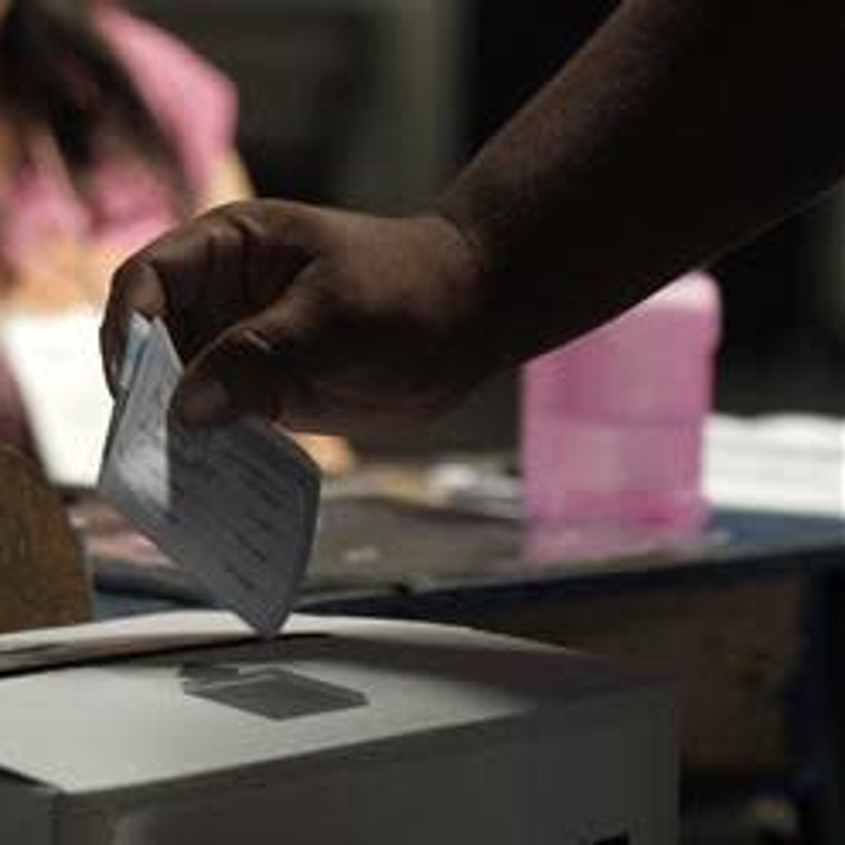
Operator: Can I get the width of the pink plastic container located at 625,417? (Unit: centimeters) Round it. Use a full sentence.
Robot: The span of the pink plastic container located at 625,417 from edge to edge is 14 centimeters.
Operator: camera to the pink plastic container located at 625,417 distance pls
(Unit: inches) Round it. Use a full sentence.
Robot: From the lens, the pink plastic container located at 625,417 is about 141 inches away.
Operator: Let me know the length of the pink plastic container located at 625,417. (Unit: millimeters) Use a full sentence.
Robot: Measured end to end, the pink plastic container located at 625,417 is approximately 200 millimeters.
